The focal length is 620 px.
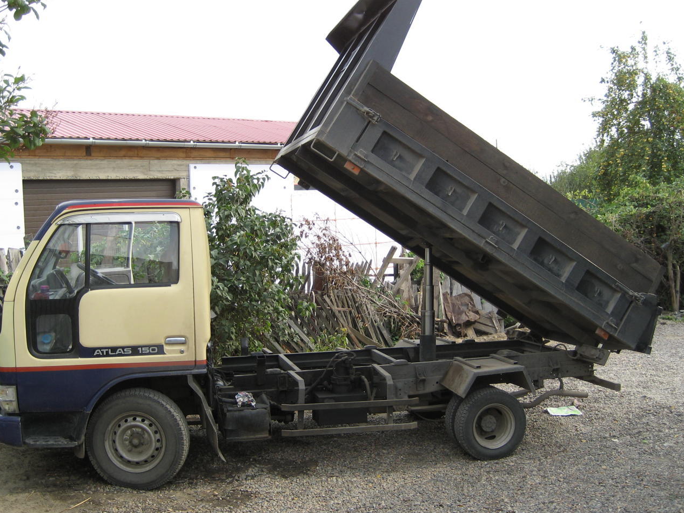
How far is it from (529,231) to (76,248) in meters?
3.79

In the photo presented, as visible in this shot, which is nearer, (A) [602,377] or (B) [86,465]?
(B) [86,465]

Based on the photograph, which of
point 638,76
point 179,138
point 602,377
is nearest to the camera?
point 602,377

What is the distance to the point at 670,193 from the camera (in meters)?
14.9

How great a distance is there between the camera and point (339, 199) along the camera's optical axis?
652 centimetres

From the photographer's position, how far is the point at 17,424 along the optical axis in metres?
4.75

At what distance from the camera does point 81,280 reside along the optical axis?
16.1ft

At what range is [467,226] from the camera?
533 centimetres

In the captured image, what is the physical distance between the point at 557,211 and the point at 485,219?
0.69 metres

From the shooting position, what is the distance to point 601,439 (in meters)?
6.30

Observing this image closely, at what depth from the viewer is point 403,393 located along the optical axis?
5897 mm

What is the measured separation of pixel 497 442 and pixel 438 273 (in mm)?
6895

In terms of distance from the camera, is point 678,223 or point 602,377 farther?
point 678,223

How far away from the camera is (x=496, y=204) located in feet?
17.6

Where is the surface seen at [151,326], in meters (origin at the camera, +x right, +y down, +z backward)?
(-1.54, 0.56, -4.96)

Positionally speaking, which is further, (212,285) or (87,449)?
(212,285)

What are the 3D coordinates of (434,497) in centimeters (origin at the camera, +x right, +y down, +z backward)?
(73, 192, -492)

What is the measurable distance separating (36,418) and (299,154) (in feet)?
10.4

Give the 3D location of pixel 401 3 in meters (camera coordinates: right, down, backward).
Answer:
(0.50, -2.14, -5.30)

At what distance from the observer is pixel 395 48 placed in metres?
5.30

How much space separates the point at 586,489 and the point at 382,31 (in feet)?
13.5

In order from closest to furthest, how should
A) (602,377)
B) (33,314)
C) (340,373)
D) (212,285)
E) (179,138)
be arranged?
(33,314), (340,373), (212,285), (602,377), (179,138)

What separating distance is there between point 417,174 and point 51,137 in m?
8.73
